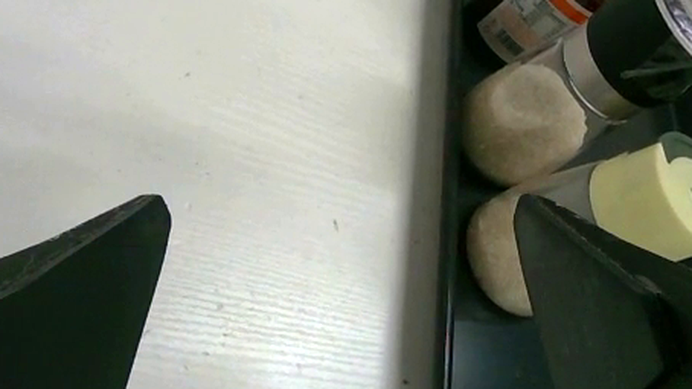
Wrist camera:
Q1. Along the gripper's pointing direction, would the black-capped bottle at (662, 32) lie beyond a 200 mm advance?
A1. no

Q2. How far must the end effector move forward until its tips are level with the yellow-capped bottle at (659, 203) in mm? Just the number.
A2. 39

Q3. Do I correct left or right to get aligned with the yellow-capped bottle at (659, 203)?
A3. right

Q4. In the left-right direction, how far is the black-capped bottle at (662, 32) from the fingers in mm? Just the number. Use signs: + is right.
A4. 121

